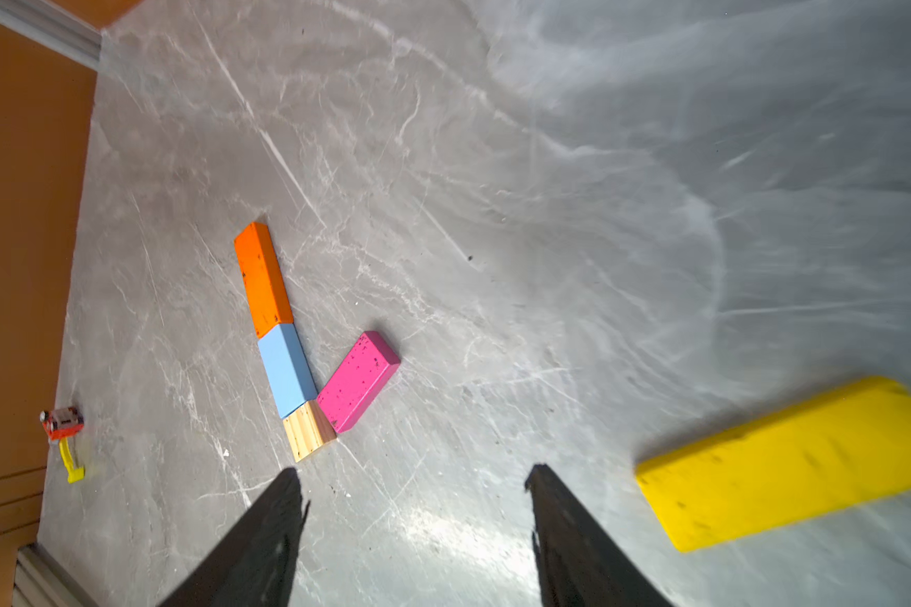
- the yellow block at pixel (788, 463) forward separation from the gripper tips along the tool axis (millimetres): 27
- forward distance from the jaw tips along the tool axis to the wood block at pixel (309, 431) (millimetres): 113
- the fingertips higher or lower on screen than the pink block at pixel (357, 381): lower
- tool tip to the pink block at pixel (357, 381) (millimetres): 137
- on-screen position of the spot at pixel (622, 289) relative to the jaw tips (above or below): above
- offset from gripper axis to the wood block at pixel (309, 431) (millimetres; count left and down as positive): 77, 105
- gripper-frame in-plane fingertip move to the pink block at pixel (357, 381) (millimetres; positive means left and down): 40, 64
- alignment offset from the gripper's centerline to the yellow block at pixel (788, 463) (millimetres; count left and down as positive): -136, 24
